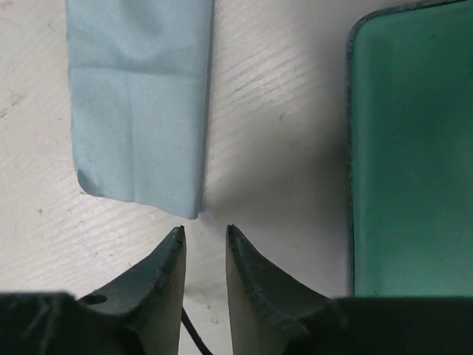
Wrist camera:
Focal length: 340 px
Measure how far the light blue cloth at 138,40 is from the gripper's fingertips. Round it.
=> 9 cm.
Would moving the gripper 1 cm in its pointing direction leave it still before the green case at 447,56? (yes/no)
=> Yes.
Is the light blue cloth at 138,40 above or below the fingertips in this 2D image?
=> Above.
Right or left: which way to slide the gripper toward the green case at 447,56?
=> Right.
